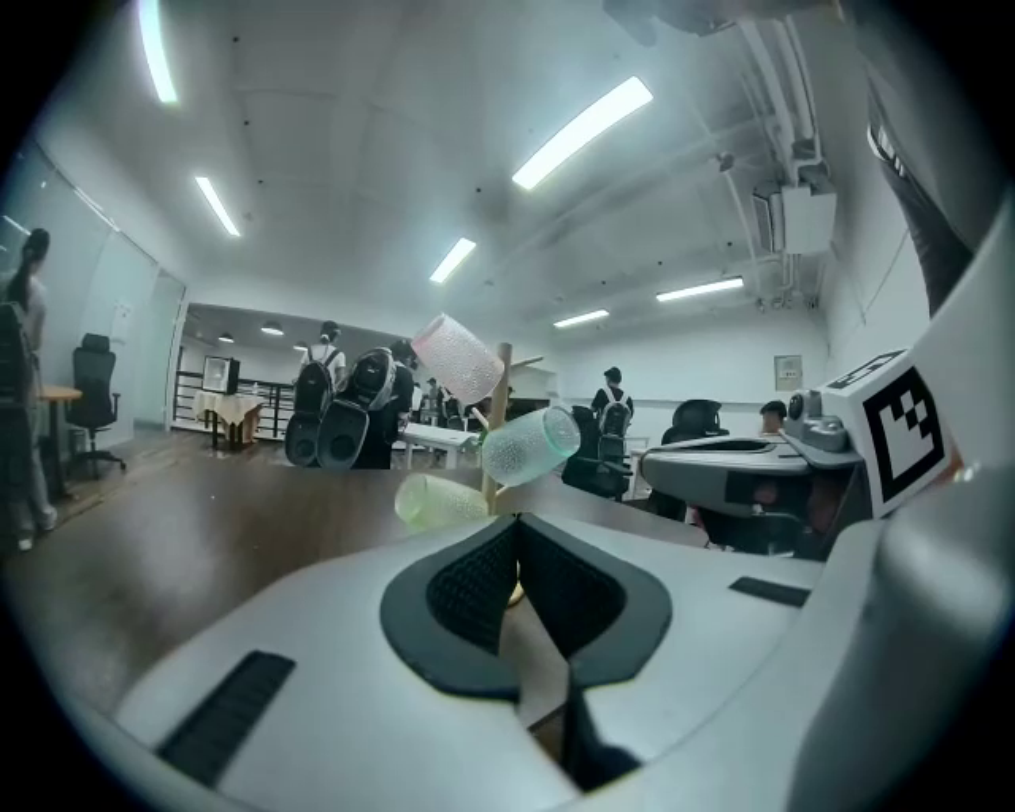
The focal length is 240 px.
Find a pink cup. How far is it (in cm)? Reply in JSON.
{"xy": [459, 357], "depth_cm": 26.1}
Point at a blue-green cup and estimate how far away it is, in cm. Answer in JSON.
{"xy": [533, 444], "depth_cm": 24.9}
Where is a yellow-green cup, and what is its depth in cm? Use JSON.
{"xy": [436, 501], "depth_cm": 24.3}
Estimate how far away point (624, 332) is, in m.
5.289
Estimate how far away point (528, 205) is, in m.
2.650
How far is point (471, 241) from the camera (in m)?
2.394
